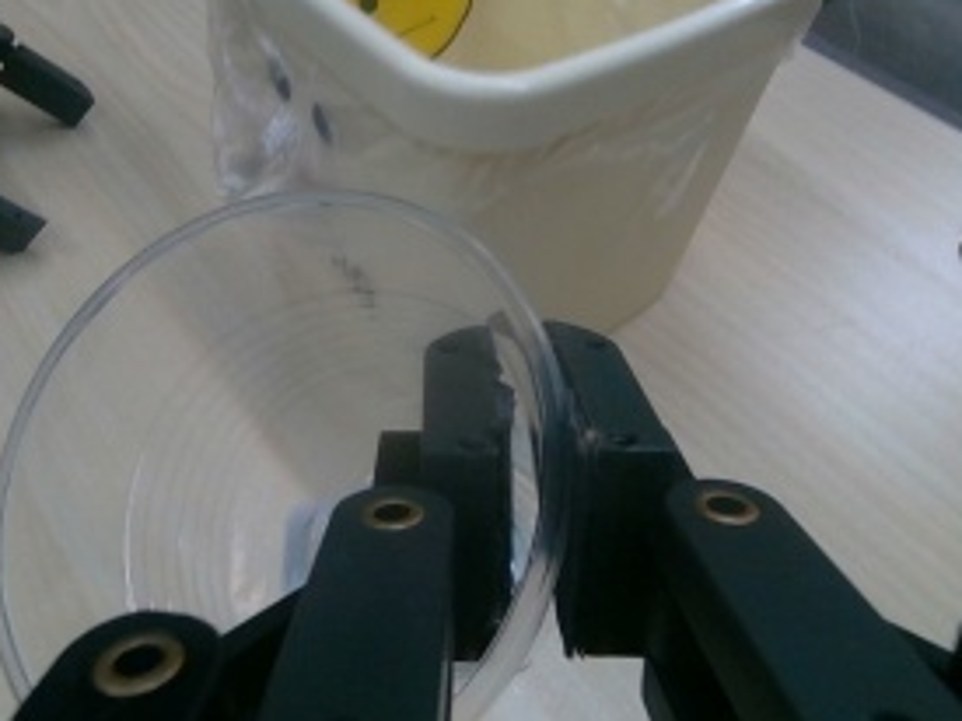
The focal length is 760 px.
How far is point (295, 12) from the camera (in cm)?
20.0
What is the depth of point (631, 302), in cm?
30.6
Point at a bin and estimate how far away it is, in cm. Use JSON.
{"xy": [498, 106], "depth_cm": 17.3}
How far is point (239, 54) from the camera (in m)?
0.244
